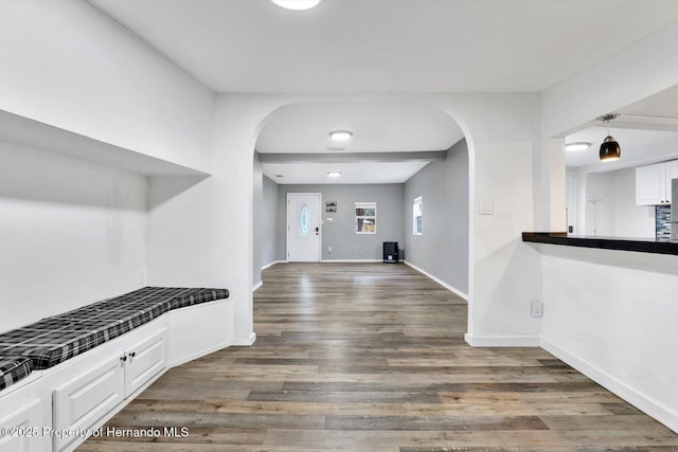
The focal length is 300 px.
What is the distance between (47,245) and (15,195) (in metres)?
0.33

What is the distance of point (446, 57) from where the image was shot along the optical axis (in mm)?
2123

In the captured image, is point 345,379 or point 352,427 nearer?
point 352,427

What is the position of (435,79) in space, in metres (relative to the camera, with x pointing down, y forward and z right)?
(-1.19, 2.46, 0.79)

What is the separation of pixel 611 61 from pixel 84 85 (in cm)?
317

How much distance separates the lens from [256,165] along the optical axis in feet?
16.2

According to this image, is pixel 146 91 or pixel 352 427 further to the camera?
pixel 146 91

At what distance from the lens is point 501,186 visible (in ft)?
8.81

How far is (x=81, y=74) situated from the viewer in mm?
1502

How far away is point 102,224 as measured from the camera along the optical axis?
2.21 m

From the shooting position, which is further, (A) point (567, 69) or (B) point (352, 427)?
(A) point (567, 69)

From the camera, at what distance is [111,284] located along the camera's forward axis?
90.3 inches

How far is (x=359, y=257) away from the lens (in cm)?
891

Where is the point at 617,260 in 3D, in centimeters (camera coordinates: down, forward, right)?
(23, 196, 180)

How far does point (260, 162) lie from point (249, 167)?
276 cm

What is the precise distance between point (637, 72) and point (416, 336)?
2.54 m

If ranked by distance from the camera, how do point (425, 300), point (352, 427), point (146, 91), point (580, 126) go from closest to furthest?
point (352, 427), point (146, 91), point (580, 126), point (425, 300)

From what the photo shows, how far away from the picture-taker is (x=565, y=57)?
2.10 m

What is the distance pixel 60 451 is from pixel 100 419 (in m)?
0.22

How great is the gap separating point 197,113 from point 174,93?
0.27 m

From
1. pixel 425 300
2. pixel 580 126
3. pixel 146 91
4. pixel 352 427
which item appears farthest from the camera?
pixel 425 300

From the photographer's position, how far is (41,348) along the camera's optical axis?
1.37m

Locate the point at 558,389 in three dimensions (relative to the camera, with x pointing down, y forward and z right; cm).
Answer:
(108, 201, 146)
